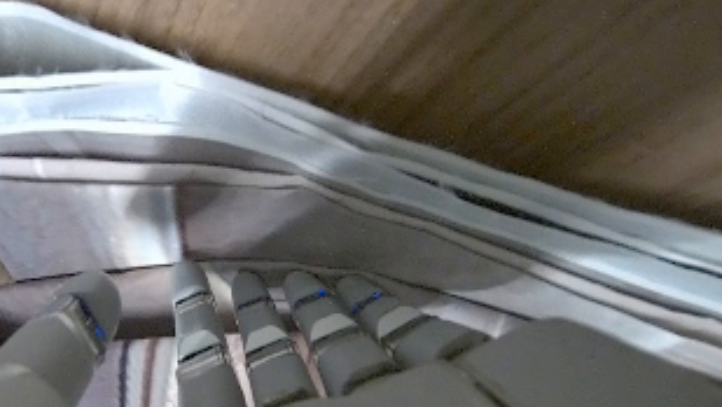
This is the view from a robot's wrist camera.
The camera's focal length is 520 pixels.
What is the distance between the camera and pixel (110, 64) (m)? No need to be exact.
0.13
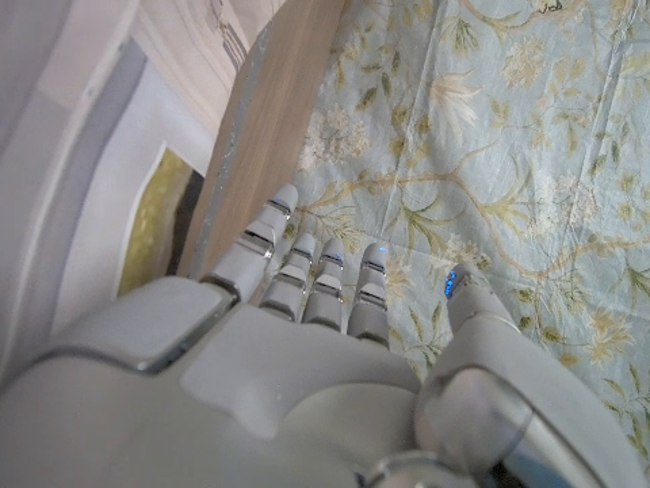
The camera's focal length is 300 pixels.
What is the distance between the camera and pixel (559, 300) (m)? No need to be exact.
0.51
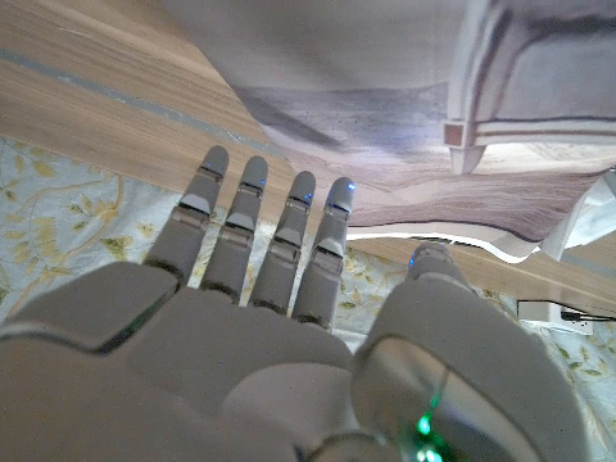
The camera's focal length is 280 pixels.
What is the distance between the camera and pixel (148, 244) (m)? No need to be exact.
0.52
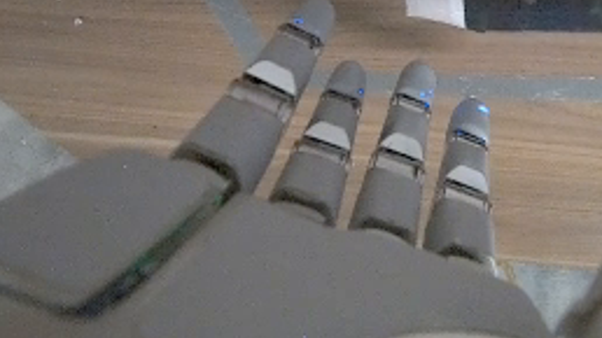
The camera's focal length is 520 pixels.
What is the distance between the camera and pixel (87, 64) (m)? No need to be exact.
0.36
